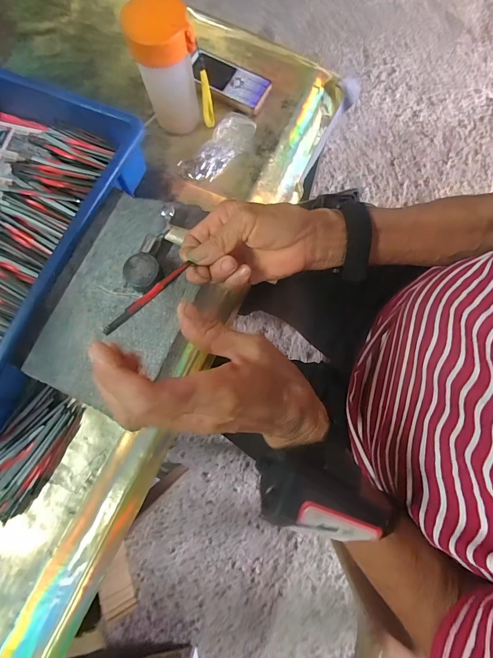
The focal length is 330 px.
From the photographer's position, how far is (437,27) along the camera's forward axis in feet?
3.883

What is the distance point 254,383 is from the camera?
0.182 metres

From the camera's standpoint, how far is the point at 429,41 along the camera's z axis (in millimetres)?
1161

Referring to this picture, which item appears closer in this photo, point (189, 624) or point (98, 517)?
point (98, 517)

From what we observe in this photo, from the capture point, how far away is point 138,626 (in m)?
0.784

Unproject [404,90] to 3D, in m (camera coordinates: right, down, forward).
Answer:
(0.531, -0.802, 1.116)

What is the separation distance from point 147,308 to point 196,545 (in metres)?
0.729

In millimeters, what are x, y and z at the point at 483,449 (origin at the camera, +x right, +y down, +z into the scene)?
(138, 70, 193)

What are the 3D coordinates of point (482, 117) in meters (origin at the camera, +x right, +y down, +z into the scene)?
(0.771, -0.691, 1.083)

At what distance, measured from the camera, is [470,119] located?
1.086 metres

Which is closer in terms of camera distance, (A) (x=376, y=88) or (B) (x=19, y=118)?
(B) (x=19, y=118)

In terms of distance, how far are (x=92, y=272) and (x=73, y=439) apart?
0.626ft

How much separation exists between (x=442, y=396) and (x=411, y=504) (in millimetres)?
82

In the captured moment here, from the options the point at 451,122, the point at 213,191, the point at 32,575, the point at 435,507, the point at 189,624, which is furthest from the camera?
the point at 451,122

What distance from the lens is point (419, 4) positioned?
120.7 cm

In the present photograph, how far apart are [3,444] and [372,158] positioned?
1.192m

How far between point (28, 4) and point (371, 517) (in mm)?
812

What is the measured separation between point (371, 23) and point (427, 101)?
0.373m

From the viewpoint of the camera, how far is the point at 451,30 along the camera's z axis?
3.881 feet

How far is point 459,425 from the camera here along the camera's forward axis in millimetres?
213

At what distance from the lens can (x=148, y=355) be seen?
34.3cm

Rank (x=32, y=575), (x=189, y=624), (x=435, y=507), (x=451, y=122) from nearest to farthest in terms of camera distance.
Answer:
(x=435, y=507), (x=32, y=575), (x=189, y=624), (x=451, y=122)

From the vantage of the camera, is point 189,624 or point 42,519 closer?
point 42,519
